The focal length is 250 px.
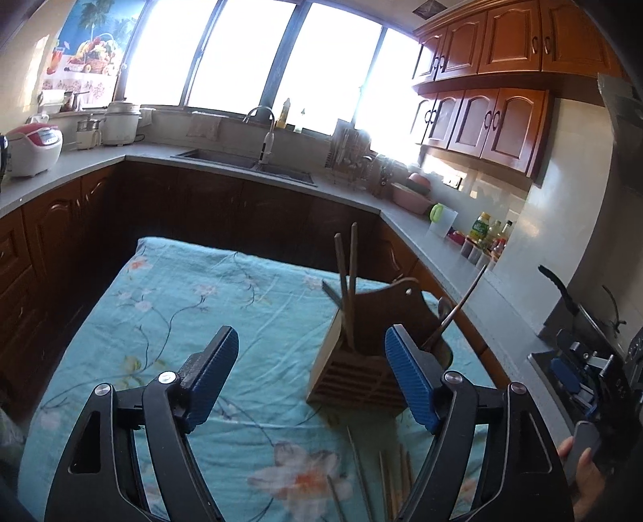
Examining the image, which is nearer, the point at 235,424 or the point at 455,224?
the point at 235,424

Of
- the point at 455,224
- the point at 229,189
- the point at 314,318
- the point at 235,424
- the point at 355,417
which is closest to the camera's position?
the point at 235,424

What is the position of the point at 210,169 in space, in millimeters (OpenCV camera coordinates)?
(-479, -456, 1078)

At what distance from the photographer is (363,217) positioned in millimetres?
1269

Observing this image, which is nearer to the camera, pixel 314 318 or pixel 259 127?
pixel 314 318

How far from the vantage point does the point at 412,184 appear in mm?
1560

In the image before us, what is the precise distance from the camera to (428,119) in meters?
1.314

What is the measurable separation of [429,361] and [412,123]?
191.6 centimetres

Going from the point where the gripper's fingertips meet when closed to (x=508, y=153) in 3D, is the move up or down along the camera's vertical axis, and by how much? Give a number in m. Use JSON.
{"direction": "up", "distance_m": 0.491}

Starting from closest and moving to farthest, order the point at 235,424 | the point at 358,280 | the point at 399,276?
the point at 235,424 → the point at 358,280 → the point at 399,276

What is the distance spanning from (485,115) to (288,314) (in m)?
1.254

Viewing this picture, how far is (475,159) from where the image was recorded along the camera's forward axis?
950 millimetres

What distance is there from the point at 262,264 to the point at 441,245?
34.63 inches

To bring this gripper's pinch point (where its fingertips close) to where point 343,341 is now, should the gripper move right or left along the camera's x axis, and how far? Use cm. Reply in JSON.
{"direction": "right", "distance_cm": 3.5}

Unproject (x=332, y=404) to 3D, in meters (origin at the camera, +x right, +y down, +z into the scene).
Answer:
(0.031, 0.193, 0.300)

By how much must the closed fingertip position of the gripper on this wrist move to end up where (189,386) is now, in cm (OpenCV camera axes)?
(-4.0, 0.6, -6.2)

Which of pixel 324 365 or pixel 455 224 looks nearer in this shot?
pixel 324 365

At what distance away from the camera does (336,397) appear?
28.3 centimetres

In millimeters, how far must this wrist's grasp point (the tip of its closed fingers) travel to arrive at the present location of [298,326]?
300

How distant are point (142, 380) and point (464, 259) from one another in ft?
3.909

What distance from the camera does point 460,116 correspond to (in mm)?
1002

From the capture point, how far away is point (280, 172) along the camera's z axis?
55.36 inches

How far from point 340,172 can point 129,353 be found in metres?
1.516

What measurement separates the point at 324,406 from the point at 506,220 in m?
1.262

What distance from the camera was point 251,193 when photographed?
1.165m

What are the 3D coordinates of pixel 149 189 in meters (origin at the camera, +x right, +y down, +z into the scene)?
(-0.845, -0.391, 1.074)

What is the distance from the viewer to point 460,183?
136.6 centimetres
